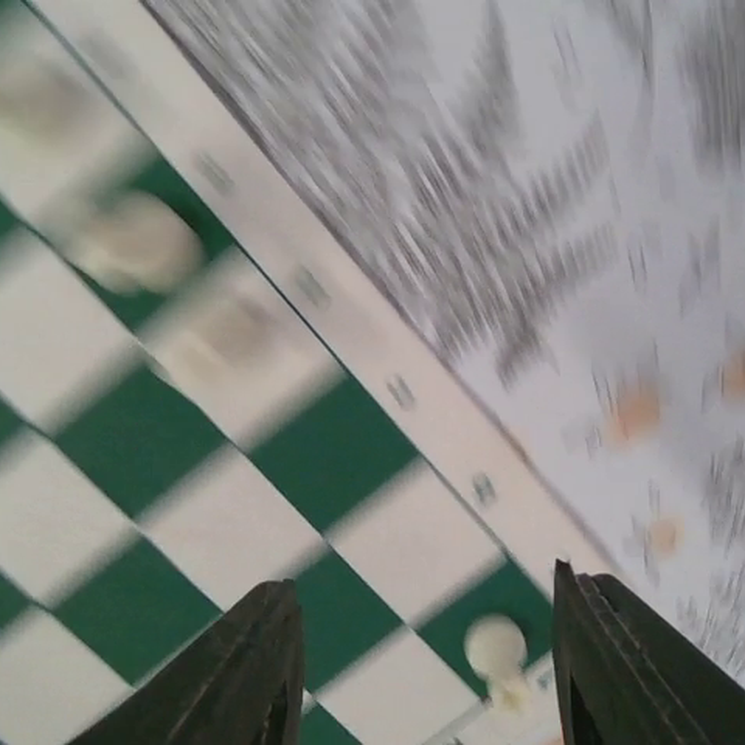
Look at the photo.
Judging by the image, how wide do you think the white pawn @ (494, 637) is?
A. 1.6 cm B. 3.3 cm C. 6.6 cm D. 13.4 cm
A
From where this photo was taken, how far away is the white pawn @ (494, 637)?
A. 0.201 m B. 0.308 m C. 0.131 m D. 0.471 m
A
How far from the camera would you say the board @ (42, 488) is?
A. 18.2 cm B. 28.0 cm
A
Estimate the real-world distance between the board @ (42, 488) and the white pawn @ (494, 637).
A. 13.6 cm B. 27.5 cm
A
